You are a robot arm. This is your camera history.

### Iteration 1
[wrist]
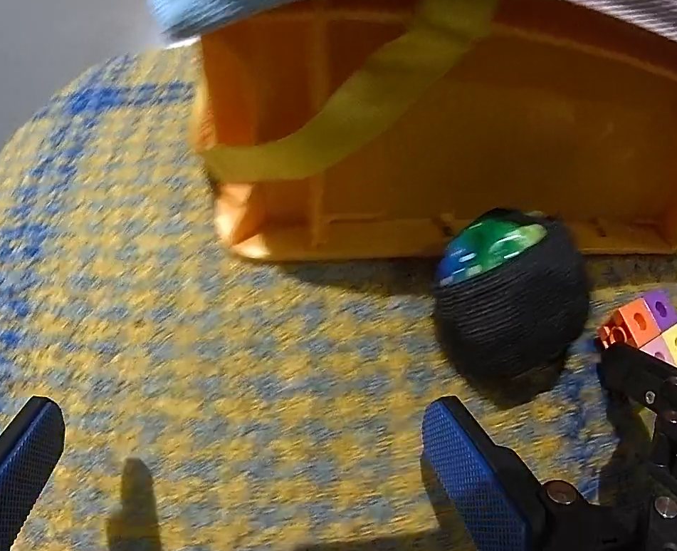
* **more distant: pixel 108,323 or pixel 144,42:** Pixel 144,42.

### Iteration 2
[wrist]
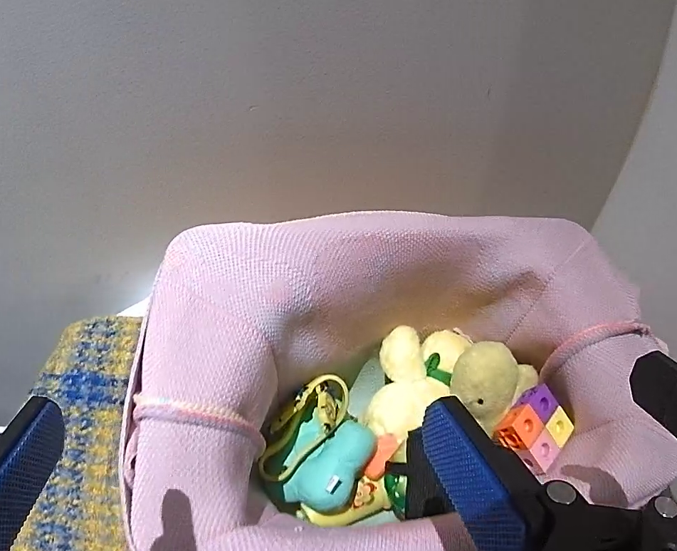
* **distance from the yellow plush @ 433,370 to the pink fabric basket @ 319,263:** 11 cm.
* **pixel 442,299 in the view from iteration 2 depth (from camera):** 30 cm.
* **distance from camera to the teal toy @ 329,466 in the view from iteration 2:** 24 cm.
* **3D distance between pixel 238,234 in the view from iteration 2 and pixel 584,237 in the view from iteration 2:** 25 cm.
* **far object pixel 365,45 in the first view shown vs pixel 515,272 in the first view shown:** Pixel 515,272 in the first view shown.
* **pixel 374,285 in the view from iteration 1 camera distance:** 18 cm.
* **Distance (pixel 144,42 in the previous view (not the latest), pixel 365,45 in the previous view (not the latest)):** 33 cm.
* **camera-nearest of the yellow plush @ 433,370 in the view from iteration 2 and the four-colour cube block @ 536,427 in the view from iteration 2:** The four-colour cube block.
